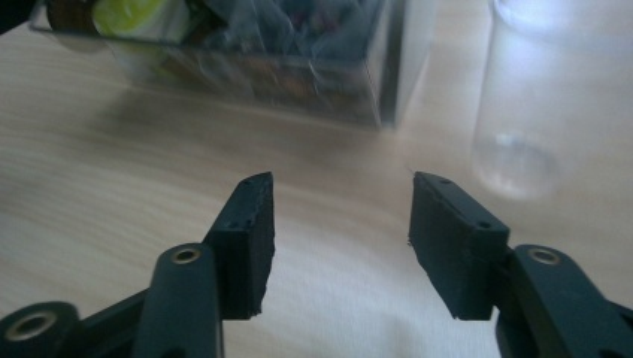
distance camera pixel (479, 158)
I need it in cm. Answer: 19.8 centimeters
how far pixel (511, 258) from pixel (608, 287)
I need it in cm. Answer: 11.9 centimeters
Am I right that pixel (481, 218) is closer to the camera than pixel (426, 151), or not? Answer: yes
